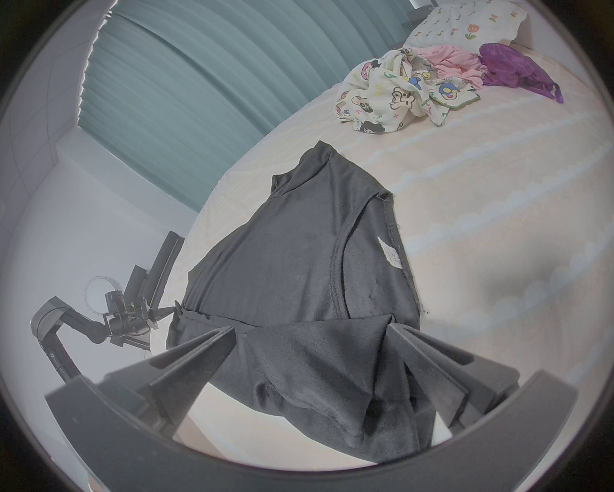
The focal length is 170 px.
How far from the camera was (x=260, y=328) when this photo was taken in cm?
17.9

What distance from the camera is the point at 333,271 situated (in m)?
0.17

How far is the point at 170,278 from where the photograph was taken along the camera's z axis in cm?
75.0

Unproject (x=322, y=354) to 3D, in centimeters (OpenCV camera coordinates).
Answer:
(1.3, 8.6, 11.9)

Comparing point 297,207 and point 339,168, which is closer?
point 339,168

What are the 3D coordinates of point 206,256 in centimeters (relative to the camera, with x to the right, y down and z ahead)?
(-30.1, 2.9, 45.3)

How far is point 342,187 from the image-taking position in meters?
0.21

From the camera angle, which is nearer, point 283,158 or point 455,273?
point 455,273

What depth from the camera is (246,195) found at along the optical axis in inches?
19.76

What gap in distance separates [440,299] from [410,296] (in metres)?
0.02

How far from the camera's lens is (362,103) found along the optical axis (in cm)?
23.8

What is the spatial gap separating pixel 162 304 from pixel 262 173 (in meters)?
0.81

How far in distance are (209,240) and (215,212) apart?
0.22 m

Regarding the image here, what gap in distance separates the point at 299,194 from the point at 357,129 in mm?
173

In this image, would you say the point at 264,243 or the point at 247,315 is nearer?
the point at 247,315

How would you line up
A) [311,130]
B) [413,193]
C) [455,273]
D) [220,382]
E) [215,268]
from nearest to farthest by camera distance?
[455,273] < [413,193] < [220,382] < [215,268] < [311,130]

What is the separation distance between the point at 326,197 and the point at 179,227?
102.07 inches

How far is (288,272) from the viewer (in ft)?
0.69

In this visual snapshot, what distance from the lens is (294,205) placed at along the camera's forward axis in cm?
27.5

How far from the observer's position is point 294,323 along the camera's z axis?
0.16m

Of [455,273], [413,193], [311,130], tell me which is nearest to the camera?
[455,273]

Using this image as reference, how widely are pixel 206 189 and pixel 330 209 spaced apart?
2293 millimetres

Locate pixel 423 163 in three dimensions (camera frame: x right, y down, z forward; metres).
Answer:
(0.140, -0.098, 0.160)
